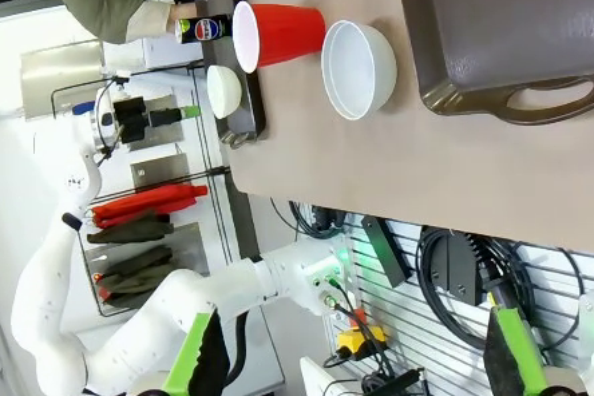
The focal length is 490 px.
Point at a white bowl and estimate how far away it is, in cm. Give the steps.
Pixel: (222, 80)
Opposite edges: (224, 67), (224, 117)
Size in the image = 117 - 67 = 50 px
True size ≈ 10.1 cm
Distance = focal length * true size / size in the image = 490 * 10.1 / 50 = 99.0 cm
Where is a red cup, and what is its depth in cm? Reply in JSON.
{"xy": [272, 34], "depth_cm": 59.7}
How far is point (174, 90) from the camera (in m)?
3.965
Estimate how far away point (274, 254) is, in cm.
108.2
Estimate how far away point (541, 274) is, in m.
0.601
